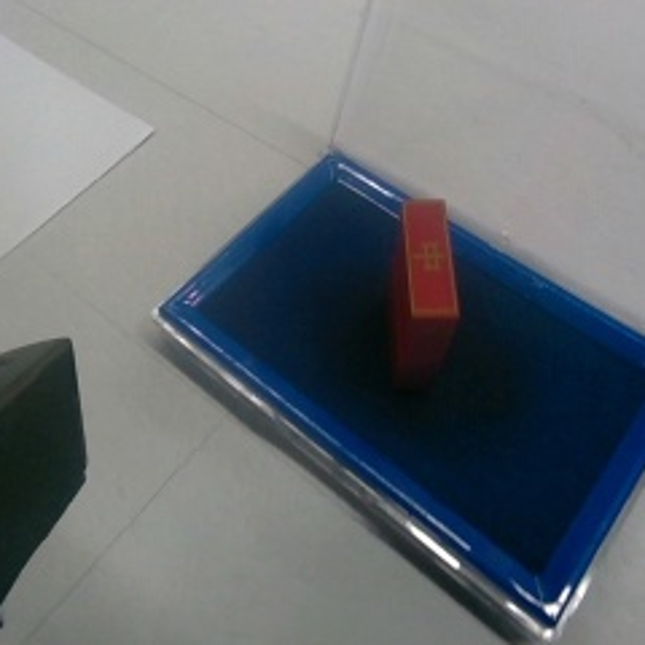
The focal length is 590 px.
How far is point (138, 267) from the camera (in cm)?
20.3
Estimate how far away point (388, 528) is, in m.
0.159
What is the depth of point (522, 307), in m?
0.172
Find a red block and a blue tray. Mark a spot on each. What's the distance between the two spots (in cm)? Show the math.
Red block: pixel (425, 288), depth: about 12.6 cm
Blue tray: pixel (245, 259), depth: about 18.2 cm
Gap across the image: about 4.7 cm
Depth gap = 18.2 - 12.6 = 5.6 cm
Distance = sqrt(gap across the image^2 + depth gap^2) = sqrt(4.7^2 + 5.6^2) = 7.3 cm
